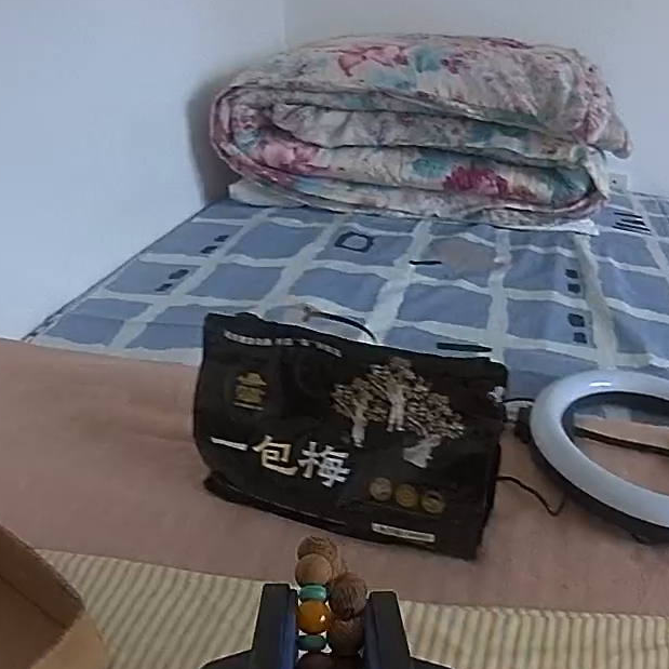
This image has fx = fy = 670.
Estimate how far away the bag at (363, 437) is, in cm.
51.1
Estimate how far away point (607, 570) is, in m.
0.471
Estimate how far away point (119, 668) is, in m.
0.410
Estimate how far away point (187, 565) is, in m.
0.487
